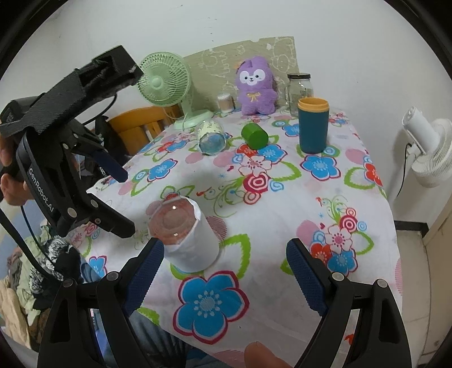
The teal tumbler — depth (centimeters)?
It's roughly 27.8cm from the lens.
How wide do my fingers need to spread to hold the green cup (centimeters)?
Just about 6.6cm.
Which one is less deep in the scene, the green cup or the white paper sleeve?
The closer one is the white paper sleeve.
